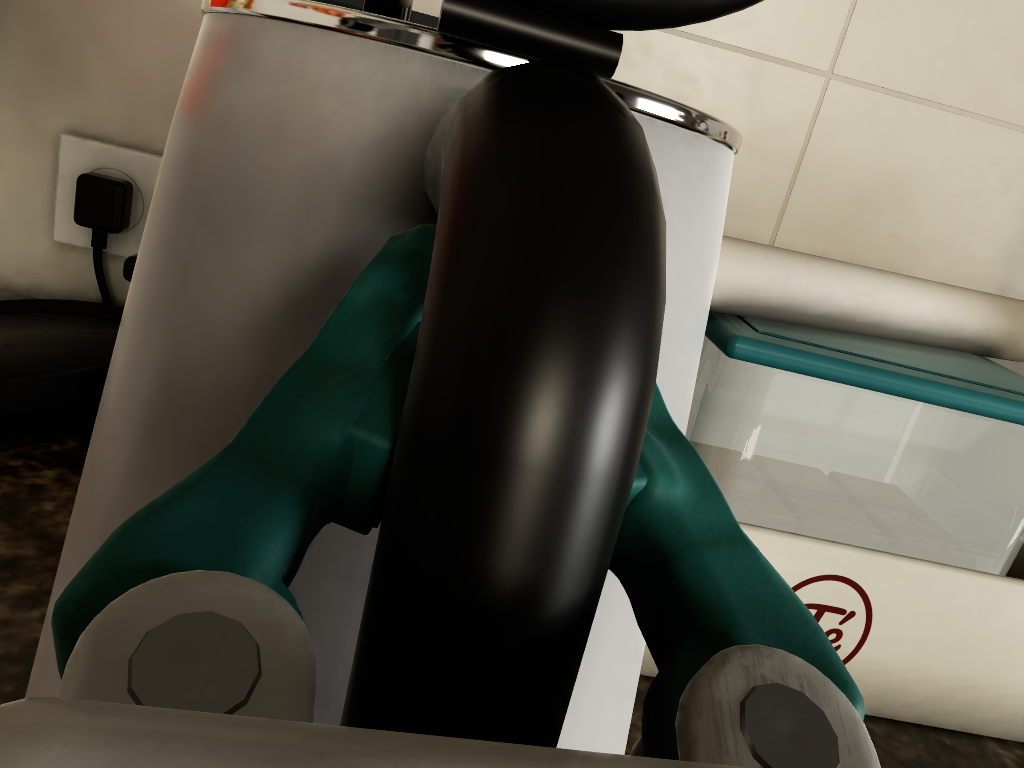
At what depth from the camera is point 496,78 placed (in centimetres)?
9.2

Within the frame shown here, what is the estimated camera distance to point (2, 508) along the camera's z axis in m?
0.435

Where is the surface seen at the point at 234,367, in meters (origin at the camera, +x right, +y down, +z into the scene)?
(-0.048, -0.003, 0.143)

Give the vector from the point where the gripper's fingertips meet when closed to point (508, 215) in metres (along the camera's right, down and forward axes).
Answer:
(0.004, -0.002, -0.047)

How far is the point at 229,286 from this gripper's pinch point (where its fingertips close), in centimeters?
5.0

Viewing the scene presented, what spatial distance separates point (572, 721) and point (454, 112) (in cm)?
12.5

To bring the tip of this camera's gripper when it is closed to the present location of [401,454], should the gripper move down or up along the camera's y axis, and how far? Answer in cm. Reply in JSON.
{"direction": "down", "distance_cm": 2.0}

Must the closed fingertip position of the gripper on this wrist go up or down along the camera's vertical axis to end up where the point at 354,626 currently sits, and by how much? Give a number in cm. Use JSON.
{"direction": "down", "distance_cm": 5.6}

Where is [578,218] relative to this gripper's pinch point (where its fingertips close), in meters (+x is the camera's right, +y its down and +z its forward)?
(0.010, -0.002, -0.048)

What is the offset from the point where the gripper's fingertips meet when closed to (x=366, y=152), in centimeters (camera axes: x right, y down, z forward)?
(-2.0, -2.4, 1.1)

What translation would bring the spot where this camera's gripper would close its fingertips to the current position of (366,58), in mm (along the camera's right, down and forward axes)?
(-19, -39, 11)

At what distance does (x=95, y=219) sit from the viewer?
2.033 ft

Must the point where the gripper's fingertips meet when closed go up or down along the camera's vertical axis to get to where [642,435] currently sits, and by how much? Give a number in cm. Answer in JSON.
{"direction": "down", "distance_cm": 1.8}

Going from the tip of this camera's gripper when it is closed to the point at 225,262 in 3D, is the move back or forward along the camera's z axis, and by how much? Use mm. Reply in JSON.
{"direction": "forward", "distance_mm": 21}

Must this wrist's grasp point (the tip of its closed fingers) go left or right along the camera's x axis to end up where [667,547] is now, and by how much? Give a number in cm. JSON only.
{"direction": "right", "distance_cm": 2.1}

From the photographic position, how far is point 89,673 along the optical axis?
60 mm

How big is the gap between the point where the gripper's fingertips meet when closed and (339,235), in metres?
0.030

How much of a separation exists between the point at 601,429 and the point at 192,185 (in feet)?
0.355

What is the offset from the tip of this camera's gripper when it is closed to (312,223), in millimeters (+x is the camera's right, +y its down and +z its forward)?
(-29, -13, 14)
